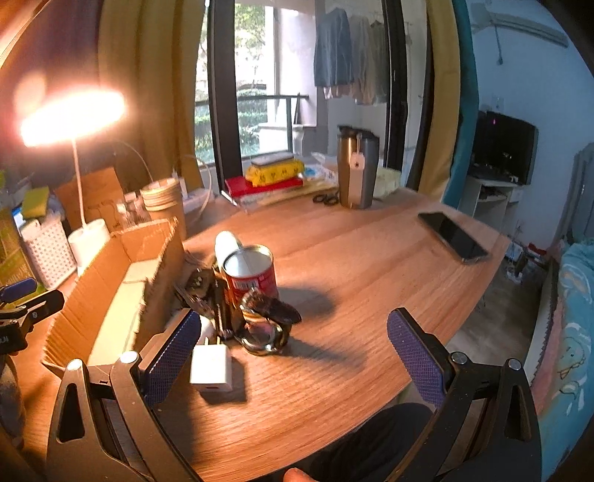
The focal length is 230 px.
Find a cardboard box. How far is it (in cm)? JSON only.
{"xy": [129, 255], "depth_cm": 31.8}
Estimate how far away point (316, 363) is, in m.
0.195
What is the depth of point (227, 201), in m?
0.552
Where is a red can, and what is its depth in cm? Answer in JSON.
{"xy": [248, 268], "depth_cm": 22.7}
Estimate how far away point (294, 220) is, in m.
0.444
